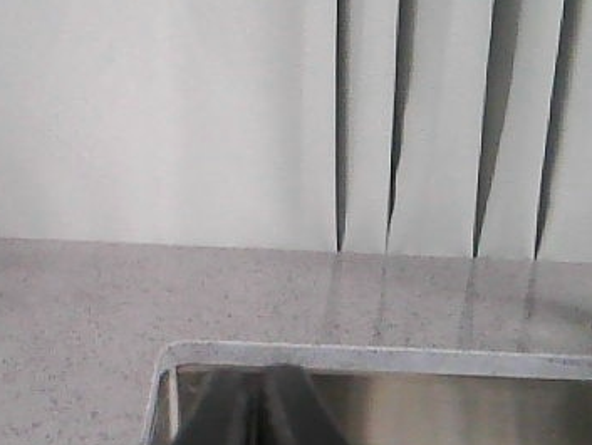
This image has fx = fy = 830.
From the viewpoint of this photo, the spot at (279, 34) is 62cm away.
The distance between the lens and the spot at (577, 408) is 51cm.
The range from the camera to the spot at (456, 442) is 51cm.
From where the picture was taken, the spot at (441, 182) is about 66cm away.
